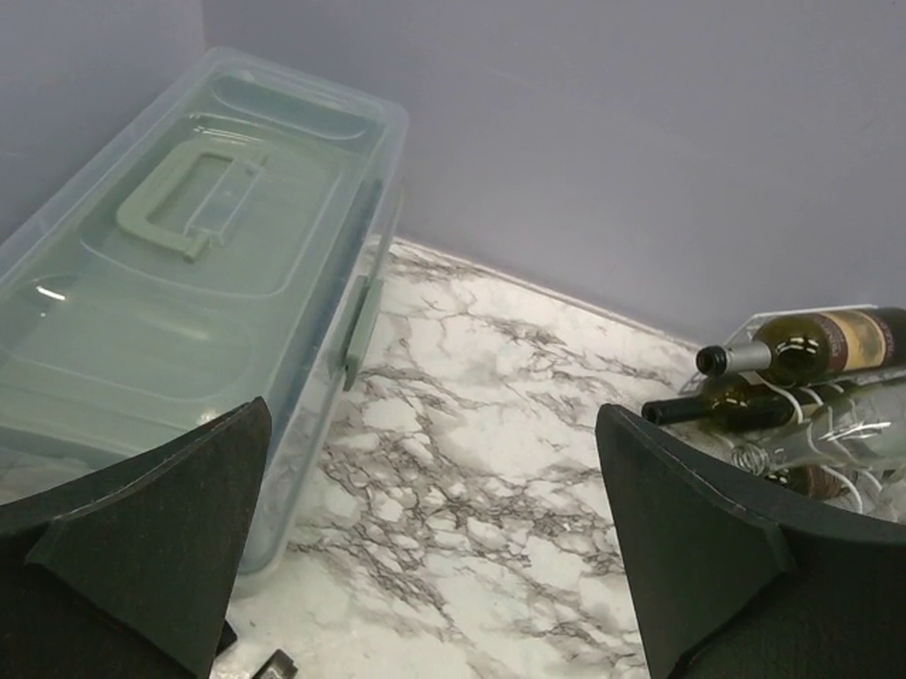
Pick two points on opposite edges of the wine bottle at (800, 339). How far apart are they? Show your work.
Actual span ≈ 7.0 cm
Endpoints: (798, 314), (805, 384)
Apparent span = √((805 − 798)² + (384 − 314)²) = 70 px
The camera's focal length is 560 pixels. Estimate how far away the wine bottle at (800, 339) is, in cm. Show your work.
Depth = focal length × actual span ÷ apparent span = 560 × 7.0 ÷ 70 = 56.0 cm
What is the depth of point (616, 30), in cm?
50.4
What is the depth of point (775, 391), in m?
0.569
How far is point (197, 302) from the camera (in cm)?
32.6
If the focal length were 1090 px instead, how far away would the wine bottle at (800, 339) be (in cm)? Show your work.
Depth = focal length × actual span ÷ apparent span = 1090 × 7.0 ÷ 70 = 109.0 cm
